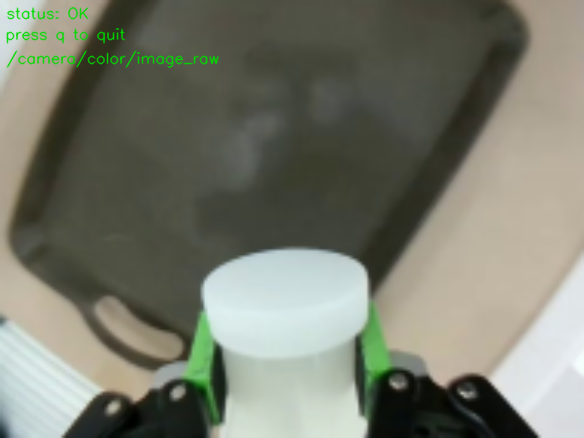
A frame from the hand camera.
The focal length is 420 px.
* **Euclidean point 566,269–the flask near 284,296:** 318 mm.
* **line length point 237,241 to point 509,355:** 268 mm.
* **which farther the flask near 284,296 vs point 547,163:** Point 547,163.
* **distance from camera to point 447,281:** 324 mm.
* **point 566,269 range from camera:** 315 mm.
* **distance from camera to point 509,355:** 335 mm.
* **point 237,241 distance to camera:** 321 mm.
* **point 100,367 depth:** 358 mm.
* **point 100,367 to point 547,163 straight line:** 446 mm.
